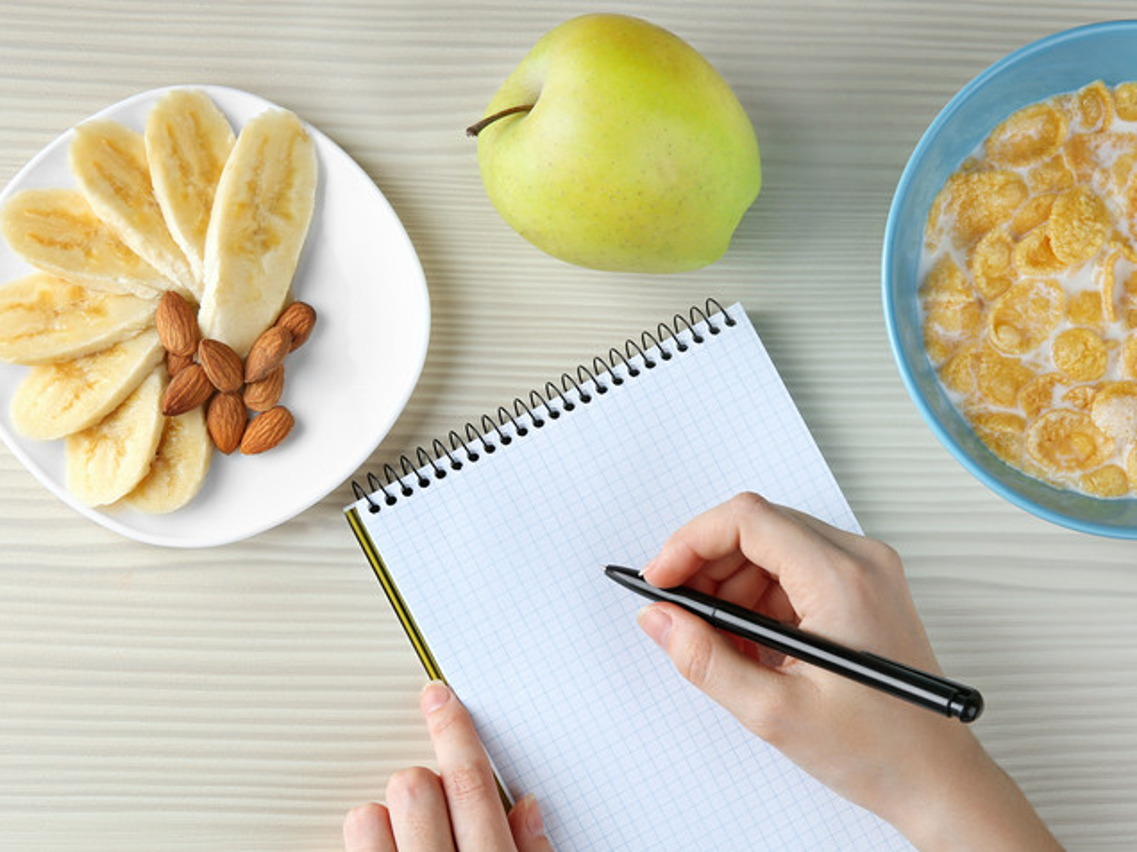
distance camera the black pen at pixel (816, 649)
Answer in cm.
44.6cm

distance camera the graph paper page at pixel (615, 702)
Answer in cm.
51.9cm

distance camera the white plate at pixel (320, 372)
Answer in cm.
52.2cm

